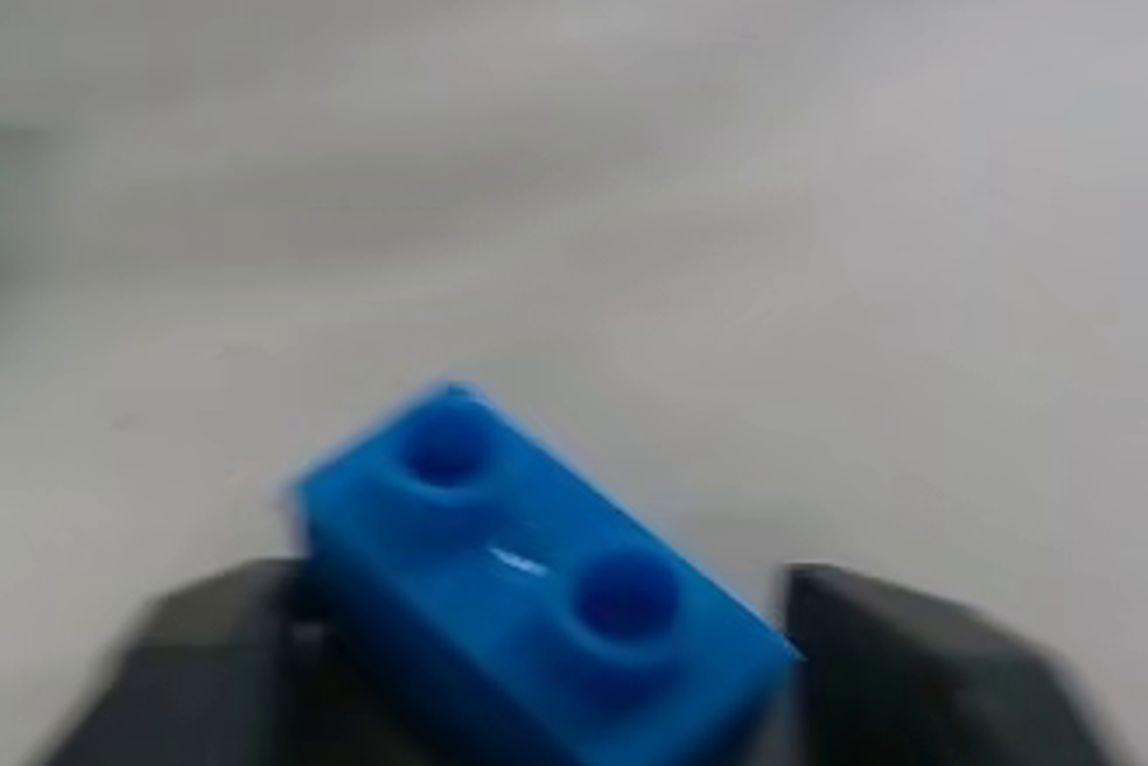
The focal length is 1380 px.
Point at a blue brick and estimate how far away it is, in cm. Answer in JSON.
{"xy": [544, 659], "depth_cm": 9.2}
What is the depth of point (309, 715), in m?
0.11
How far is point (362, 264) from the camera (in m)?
0.14
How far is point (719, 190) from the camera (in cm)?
14.7
